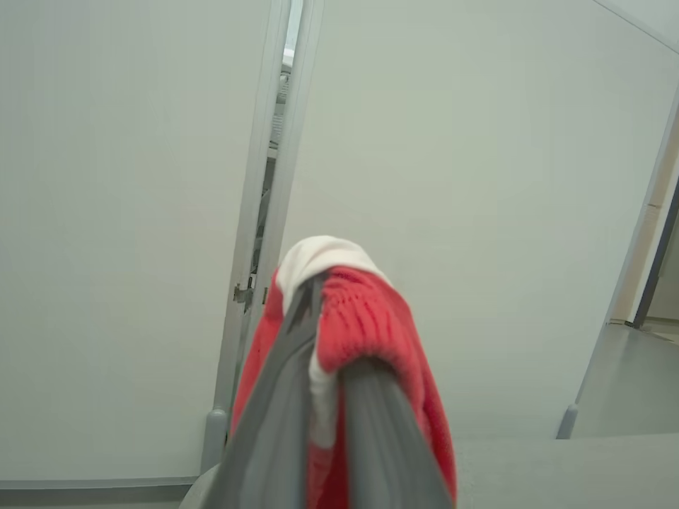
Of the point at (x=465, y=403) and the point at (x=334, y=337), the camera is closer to the point at (x=334, y=337).
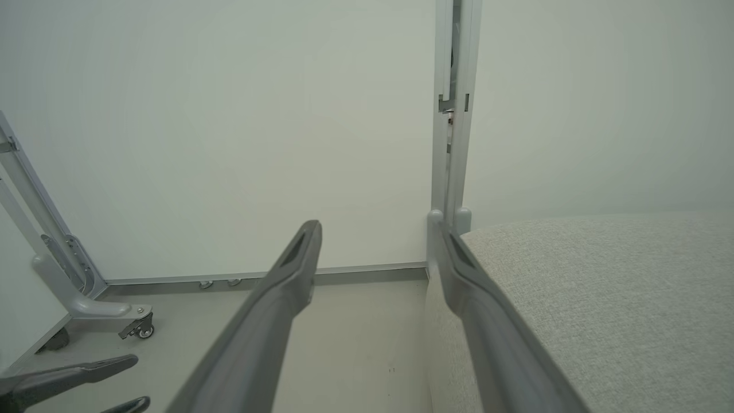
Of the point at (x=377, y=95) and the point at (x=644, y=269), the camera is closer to the point at (x=644, y=269).
